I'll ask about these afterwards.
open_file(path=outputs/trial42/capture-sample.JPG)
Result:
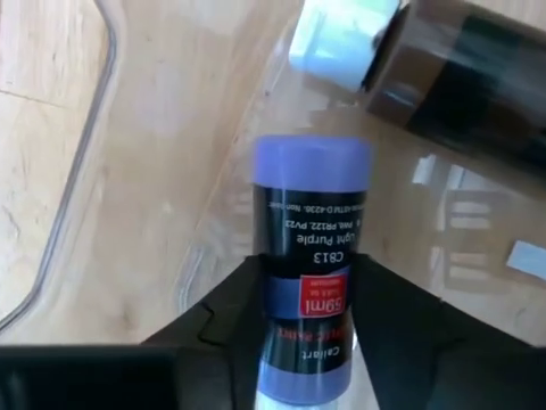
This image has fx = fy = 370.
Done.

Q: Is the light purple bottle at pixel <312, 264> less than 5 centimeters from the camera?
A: no
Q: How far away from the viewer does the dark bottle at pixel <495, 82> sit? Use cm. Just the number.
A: 8
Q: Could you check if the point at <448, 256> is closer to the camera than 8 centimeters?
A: no
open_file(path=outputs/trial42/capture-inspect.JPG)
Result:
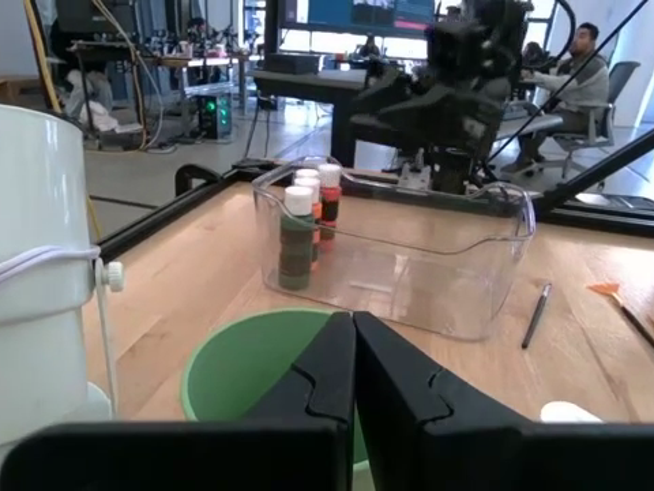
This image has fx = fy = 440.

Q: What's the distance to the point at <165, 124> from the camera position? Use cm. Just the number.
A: 452
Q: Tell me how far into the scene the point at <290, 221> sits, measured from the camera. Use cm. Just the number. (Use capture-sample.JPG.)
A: 9
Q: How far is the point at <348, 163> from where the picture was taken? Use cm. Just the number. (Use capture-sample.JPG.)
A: 9
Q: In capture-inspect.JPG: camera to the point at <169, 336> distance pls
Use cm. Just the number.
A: 37
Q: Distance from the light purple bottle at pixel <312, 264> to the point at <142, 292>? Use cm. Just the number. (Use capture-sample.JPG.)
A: 7
